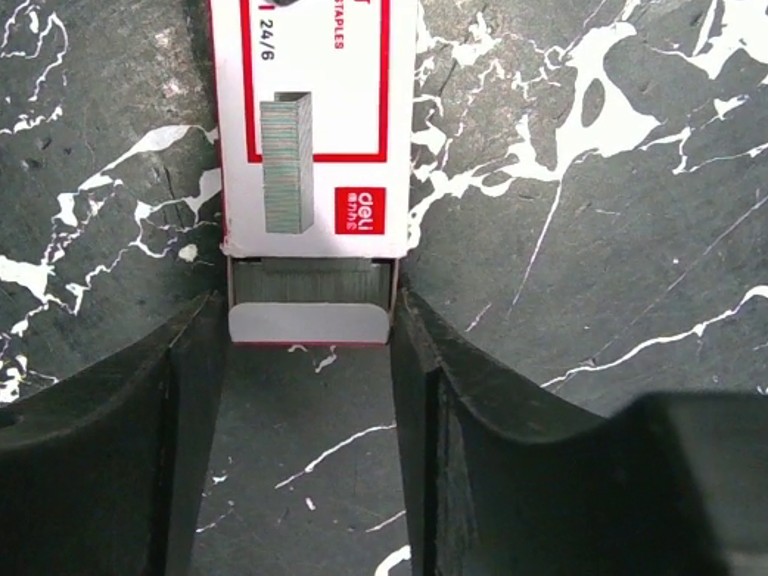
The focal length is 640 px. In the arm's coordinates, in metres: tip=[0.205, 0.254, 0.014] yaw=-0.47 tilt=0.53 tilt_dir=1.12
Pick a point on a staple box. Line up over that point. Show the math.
Staple box: at (310, 90)
Where the gripper would land: (305, 304)
Gap right in the picture ≈ 0.002 m
Gap up in the picture ≈ 0.051 m
Picture right, in the arm's axes = (cos(yaw), sin(yaw)) = (cos(-0.47), sin(-0.47)) = (0.892, -0.453)
Picture up, in the arm's axes = (-sin(yaw), cos(yaw)) = (0.453, 0.892)
Move = gap right × picture right + gap up × picture up = 0.002 × (0.892, -0.453) + 0.051 × (0.453, 0.892) = (0.025, 0.045) m
New position = tip + move = (0.205, 0.254) + (0.025, 0.045) = (0.230, 0.299) m
Distance to move = √(0.025² + 0.045²) = 0.051 m
Lined up already (within 0.02 m)? 0.051 ≥ 0.02, so no
